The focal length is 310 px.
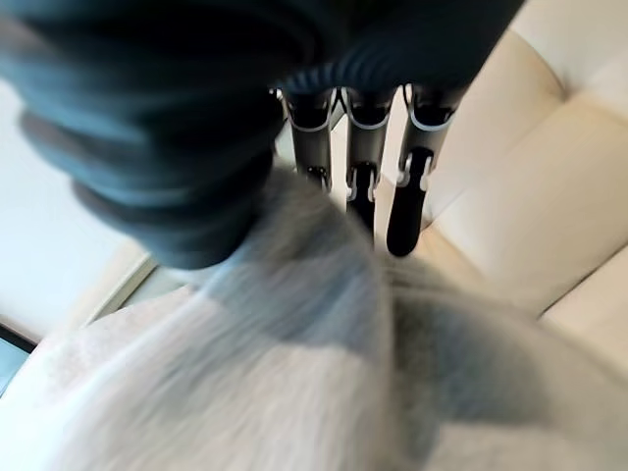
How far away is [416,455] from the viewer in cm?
7.6

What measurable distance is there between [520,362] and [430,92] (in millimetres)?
89

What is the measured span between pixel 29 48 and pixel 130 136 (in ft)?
0.06

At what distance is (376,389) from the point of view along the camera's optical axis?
0.07m

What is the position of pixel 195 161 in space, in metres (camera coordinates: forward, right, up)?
(0.050, -0.017, 0.015)

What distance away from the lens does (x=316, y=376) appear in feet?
0.24

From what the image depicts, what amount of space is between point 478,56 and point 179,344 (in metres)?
0.09

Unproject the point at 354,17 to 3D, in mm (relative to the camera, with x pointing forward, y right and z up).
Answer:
(45, 8, 34)

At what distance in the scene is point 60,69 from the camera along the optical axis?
4.5 cm

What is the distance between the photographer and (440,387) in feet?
0.29

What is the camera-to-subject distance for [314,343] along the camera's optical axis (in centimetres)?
7.6

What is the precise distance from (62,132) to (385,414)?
0.09m

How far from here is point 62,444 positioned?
0.09 meters

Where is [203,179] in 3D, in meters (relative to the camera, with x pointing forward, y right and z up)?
(0.054, -0.017, 0.012)

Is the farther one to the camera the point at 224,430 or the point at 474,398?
the point at 474,398

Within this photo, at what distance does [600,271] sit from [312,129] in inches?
17.35

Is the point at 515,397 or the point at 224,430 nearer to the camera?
the point at 224,430

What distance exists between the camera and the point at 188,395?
2.83 inches

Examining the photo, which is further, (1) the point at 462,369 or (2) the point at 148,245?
(1) the point at 462,369

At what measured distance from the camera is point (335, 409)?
0.07 meters
